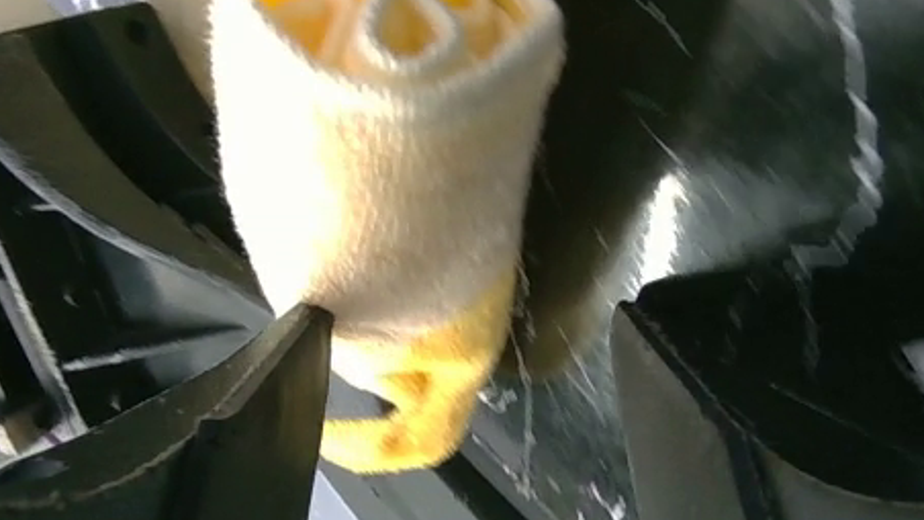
[INFO] side shift to align with the towel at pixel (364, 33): left: 1.3 centimetres
